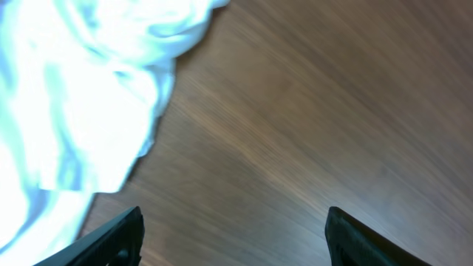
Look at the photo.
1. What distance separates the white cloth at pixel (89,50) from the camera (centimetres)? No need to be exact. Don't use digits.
seventeen centimetres
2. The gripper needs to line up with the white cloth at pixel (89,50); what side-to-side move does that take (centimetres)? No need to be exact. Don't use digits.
left: ten centimetres
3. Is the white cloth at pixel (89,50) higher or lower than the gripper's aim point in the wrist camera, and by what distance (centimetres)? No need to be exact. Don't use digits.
up: five centimetres
